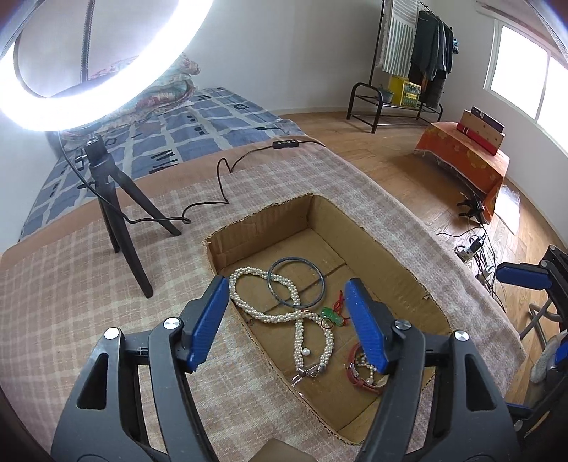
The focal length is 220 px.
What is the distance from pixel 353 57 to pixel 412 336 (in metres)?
2.269

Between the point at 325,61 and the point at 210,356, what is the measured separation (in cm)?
204.9

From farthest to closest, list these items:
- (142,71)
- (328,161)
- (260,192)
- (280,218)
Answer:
(328,161), (260,192), (280,218), (142,71)

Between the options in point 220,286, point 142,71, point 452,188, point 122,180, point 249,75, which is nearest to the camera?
point 220,286

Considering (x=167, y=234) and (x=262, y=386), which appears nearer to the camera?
(x=262, y=386)

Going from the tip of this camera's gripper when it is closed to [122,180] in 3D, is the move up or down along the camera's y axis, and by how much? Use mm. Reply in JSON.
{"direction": "up", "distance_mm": 87}

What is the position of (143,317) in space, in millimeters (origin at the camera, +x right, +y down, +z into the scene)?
(-177, 116, 214)

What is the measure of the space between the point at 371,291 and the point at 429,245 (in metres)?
0.160

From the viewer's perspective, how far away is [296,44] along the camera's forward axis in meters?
1.262

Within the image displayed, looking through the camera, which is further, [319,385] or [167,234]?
[167,234]

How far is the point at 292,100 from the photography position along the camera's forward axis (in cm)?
163.6

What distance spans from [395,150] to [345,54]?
3.379 feet

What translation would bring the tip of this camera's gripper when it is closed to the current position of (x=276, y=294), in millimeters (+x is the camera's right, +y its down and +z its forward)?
(-10, 45, 112)

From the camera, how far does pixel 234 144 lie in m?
0.563

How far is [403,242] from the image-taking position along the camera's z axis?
12.98 inches

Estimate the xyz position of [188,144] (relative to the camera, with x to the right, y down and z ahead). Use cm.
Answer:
(-28.3, -23.6, 56.7)

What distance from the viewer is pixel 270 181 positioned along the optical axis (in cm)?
42.0

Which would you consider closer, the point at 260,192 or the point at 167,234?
the point at 167,234

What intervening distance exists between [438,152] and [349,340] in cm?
158.6

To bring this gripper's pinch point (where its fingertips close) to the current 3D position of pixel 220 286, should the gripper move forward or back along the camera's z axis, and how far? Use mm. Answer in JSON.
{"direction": "back", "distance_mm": 28}

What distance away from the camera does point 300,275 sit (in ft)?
0.885

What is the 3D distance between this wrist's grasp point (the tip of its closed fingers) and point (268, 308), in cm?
12.3

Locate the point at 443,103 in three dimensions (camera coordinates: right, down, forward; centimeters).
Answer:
(206.5, -158.9, 196.9)

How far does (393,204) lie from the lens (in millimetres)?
383

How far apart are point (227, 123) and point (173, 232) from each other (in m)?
0.526

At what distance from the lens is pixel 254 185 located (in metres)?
0.409

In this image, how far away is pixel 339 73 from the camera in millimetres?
1618
